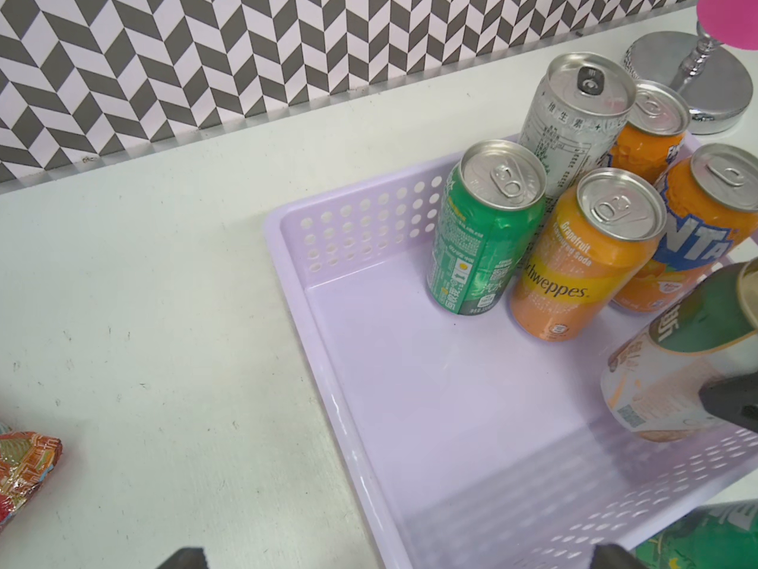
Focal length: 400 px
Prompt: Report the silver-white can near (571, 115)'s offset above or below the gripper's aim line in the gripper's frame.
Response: Up by 3.5 inches.

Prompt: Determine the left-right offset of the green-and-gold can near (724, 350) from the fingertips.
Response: Right by 6.4 inches.

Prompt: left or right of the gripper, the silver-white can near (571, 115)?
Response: Right.

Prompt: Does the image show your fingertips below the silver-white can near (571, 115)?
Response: Yes.

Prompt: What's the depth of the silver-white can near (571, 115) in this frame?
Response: Around 9.2 inches.

